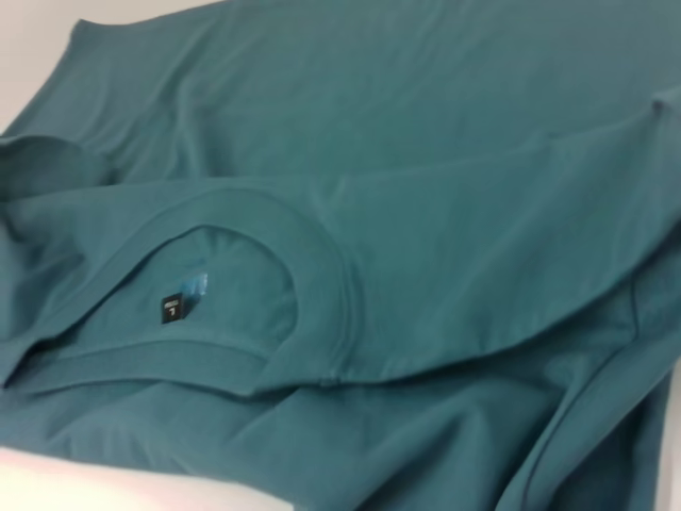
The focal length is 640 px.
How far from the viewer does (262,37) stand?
1.703ft

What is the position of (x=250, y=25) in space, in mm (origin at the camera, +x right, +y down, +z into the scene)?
(-79, -194, 538)

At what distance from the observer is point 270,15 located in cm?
53.7

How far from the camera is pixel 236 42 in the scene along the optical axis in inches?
20.83

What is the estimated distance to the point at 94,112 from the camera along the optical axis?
54.1 centimetres

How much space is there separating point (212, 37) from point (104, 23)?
178 millimetres

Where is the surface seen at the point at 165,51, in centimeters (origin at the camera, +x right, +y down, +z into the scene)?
(-15.7, -18.0, 56.5)

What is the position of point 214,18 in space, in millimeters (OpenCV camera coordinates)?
(-116, -211, 571)

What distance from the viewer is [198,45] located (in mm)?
550

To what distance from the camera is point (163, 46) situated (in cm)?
57.3

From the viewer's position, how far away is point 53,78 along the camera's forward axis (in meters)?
0.61

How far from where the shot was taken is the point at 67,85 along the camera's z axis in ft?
1.94

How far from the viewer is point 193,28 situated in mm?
575
